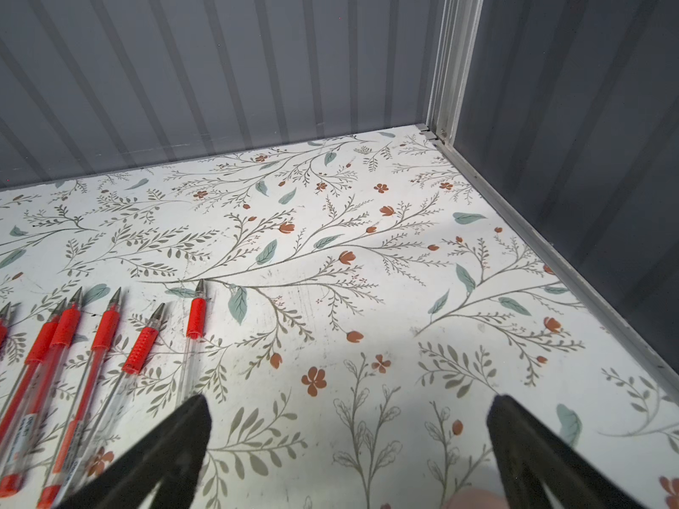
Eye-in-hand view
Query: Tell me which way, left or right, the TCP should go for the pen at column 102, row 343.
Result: The answer is left.
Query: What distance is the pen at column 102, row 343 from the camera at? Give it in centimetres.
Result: Depth: 20.4 cm.
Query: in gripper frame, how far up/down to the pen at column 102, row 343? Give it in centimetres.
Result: You'd move 5.9 cm down.
